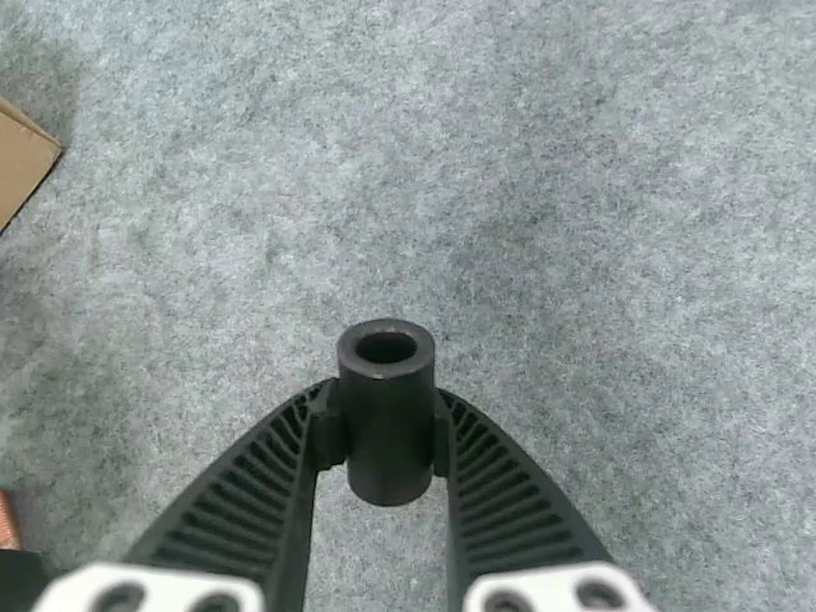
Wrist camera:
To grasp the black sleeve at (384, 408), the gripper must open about 26 millimeters.
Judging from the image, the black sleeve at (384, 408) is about 41 millimeters long.
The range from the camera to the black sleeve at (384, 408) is 115 millimeters.
